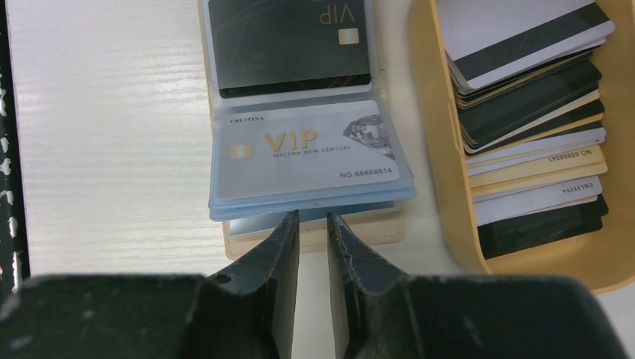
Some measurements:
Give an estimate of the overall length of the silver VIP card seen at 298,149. Approximately 8.8 cm.
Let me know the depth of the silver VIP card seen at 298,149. Approximately 16.0 cm.
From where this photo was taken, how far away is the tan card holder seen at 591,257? Approximately 18.1 cm.
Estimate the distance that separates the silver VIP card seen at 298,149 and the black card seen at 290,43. Approximately 6.4 cm.
